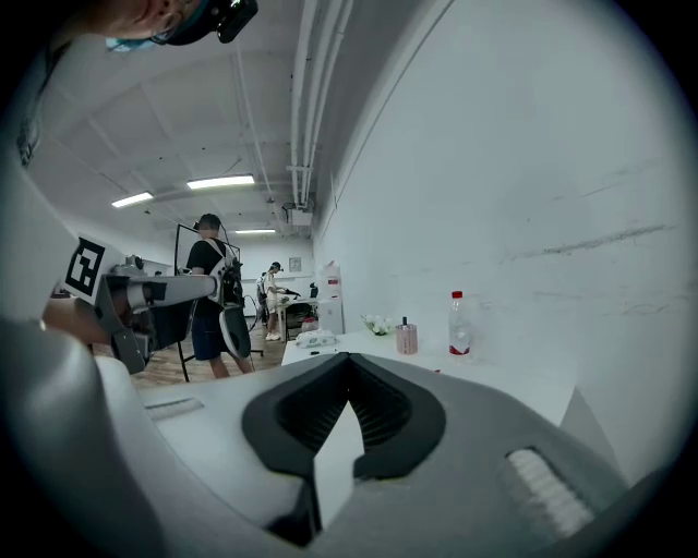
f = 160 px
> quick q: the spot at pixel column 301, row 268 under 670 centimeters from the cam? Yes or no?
Yes.
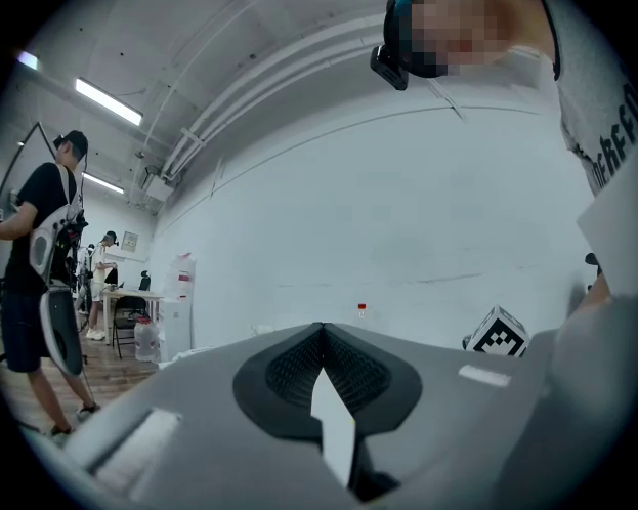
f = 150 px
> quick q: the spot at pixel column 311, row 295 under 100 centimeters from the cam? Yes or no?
Yes.
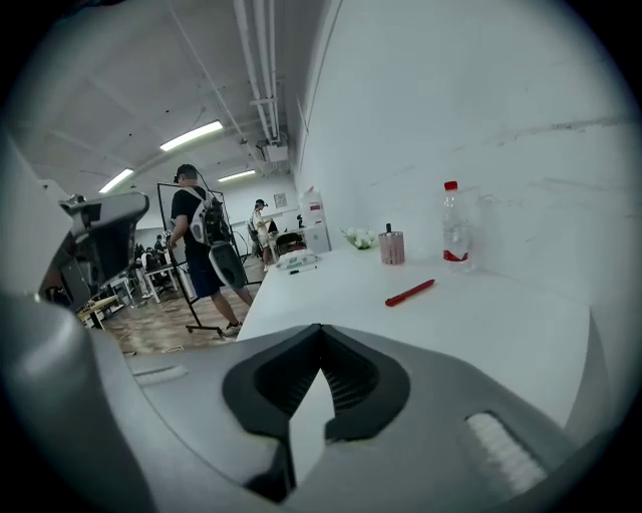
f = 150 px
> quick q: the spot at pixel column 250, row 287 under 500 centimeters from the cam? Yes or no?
Yes.
